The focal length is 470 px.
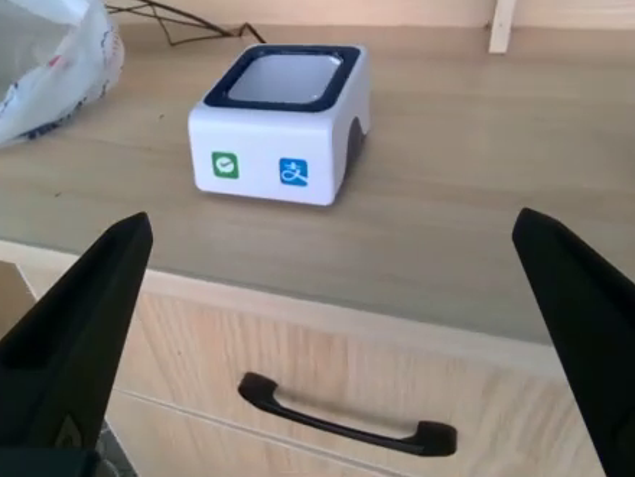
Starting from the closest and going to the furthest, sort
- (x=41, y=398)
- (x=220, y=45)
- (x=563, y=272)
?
(x=41, y=398) < (x=563, y=272) < (x=220, y=45)

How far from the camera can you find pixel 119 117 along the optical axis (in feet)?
1.44

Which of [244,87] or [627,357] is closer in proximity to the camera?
[627,357]

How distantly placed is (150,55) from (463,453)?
54.9 centimetres

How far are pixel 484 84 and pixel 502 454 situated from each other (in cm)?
31.8

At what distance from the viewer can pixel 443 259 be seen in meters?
0.26

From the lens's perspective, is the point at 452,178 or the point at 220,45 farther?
the point at 220,45

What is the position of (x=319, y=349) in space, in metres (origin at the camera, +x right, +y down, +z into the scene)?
(0.001, 0.061, 0.264)

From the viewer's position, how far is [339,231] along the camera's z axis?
285 mm

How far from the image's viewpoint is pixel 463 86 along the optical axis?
448 millimetres

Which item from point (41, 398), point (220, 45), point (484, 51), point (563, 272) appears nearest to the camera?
point (41, 398)

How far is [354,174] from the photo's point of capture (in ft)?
1.09

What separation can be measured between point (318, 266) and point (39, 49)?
1.621ft

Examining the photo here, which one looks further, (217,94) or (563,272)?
(217,94)

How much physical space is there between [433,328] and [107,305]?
6.73 inches

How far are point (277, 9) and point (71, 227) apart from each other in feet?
1.54

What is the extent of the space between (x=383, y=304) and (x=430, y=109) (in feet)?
0.77

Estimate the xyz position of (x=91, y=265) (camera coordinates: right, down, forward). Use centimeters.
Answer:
(-4.6, 0.5, 9.5)

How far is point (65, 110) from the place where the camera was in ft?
1.37

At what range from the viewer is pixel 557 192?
11.99 inches

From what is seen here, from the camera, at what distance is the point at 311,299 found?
244mm

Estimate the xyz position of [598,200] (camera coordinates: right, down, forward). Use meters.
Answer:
(0.172, -0.024, 0.297)

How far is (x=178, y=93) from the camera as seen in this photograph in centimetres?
47.6
